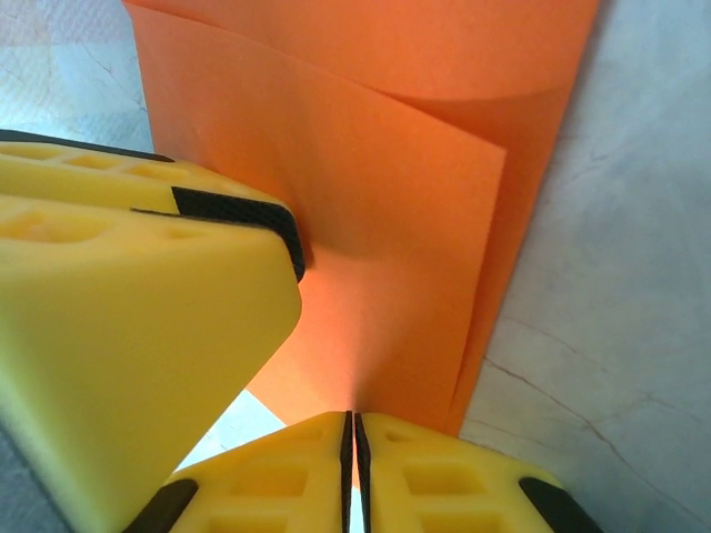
point (230,171) depth from viewpoint = 0.090 m
distance from camera to point (141,77) = 0.100 m
depth of point (343,392) = 0.093 m
point (696,412) vs point (80,203) farther = point (80,203)
distance camera to point (302,285) = 0.088 m
